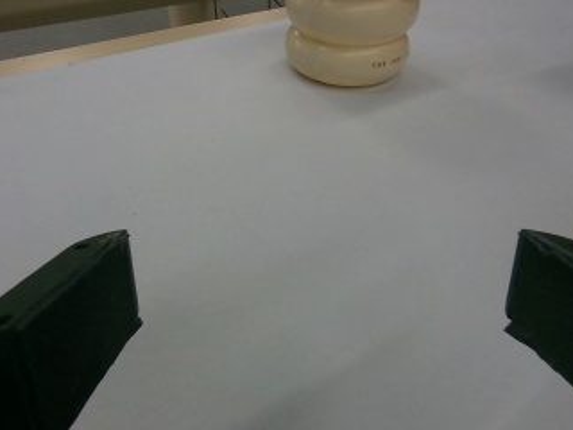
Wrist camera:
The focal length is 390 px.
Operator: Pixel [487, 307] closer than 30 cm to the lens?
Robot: yes
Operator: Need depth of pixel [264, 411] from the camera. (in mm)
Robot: I'd say 140 mm.
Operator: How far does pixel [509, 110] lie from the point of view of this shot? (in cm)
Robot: The depth is 29.9 cm.
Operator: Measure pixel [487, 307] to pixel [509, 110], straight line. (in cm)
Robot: Close to 19.4 cm.
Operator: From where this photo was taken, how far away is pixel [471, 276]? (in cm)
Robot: Roughly 18.5 cm.
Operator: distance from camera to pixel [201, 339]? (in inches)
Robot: The depth is 6.3 in.
